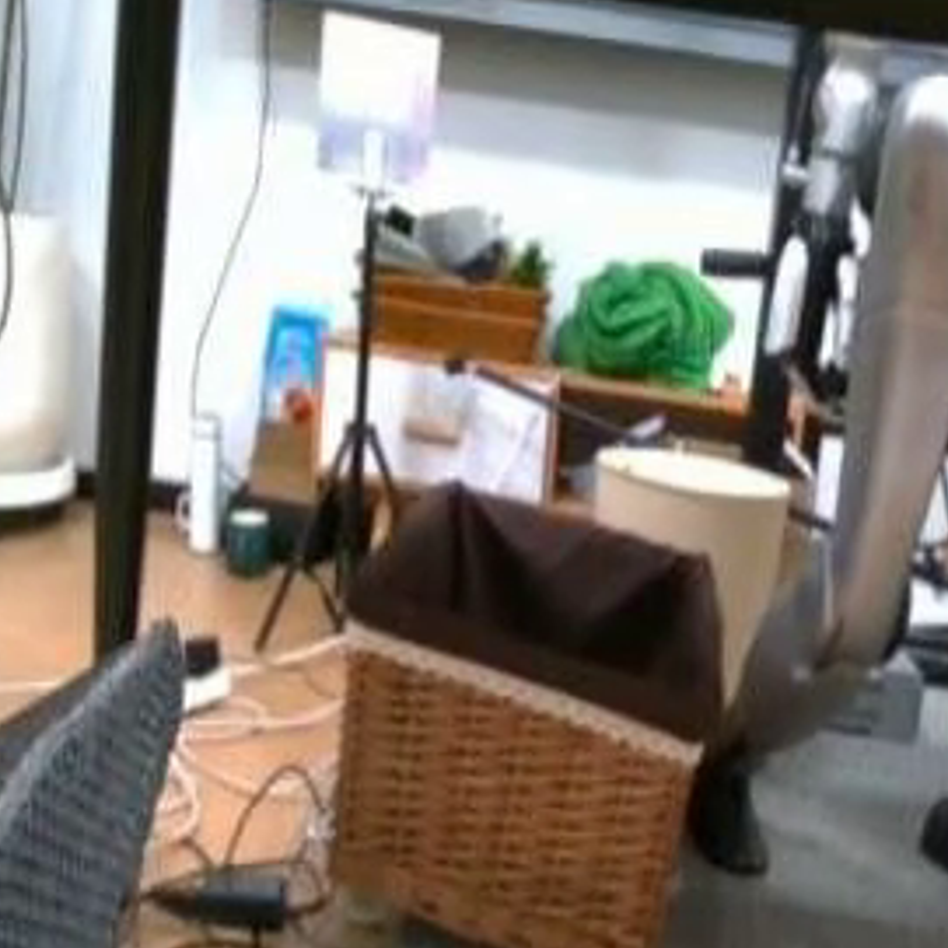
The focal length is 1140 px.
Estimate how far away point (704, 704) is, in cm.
93.7
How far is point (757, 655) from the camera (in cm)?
113.4
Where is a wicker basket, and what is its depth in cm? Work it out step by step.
Location: (508, 813)
Edge pixels: (345, 761), (673, 870)
Span in pixels = √((673 - 345)² + (870 - 761)²) = 346 px
Actual span ≈ 28.7 cm
Depth = focal length × actual span / span in pixels = 1140 × 28.7 / 346 = 94.6 cm
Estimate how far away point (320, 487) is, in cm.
240.6
